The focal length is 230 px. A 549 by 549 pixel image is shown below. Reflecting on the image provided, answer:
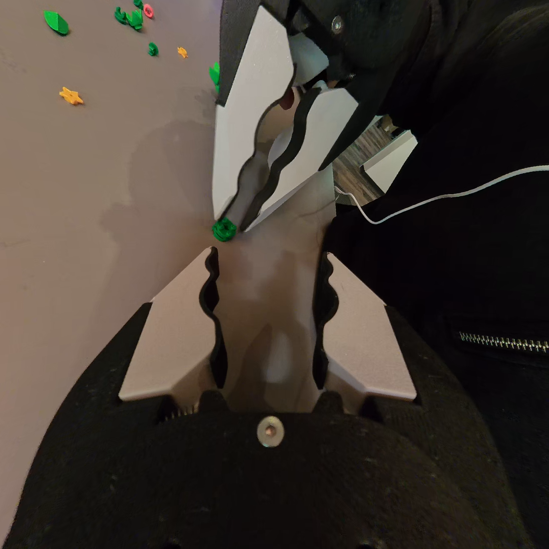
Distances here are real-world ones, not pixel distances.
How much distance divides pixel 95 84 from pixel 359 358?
0.223 m

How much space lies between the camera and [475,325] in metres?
0.149

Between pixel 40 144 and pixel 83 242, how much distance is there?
57 millimetres

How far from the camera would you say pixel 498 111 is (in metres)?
0.177

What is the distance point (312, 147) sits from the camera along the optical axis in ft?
0.450

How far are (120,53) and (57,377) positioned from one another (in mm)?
227

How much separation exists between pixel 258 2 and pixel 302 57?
0.048m

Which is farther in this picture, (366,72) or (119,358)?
(366,72)

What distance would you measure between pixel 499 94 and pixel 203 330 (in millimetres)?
276

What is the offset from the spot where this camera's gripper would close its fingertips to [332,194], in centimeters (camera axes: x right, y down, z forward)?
(8.6, -10.4, 19.1)

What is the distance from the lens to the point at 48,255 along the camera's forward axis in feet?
0.342

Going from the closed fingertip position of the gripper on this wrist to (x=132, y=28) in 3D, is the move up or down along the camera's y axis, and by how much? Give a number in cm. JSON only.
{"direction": "up", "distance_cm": 19.2}

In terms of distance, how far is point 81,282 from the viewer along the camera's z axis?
0.356ft

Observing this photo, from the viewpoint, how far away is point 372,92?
0.129 metres

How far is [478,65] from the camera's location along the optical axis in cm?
22.2

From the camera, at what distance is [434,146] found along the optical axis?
0.223m

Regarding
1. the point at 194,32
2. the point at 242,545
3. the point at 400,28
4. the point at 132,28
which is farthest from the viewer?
the point at 194,32

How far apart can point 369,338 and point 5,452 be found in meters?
0.128

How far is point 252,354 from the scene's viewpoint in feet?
0.506

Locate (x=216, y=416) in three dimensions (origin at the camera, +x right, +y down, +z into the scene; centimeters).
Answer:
(-1.3, 3.2, 5.3)

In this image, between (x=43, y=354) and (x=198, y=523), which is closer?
(x=198, y=523)

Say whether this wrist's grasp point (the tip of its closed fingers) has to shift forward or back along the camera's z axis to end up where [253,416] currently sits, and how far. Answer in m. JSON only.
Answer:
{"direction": "back", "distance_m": 0.100}

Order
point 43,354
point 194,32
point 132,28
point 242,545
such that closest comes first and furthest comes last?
point 242,545 < point 43,354 < point 132,28 < point 194,32

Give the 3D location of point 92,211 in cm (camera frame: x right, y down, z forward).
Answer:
(-9.7, -3.4, 12.3)

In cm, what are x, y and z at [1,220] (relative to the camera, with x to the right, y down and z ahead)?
(-11.7, -2.3, 9.8)

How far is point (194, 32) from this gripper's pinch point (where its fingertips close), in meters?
0.289

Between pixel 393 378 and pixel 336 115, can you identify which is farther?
pixel 336 115
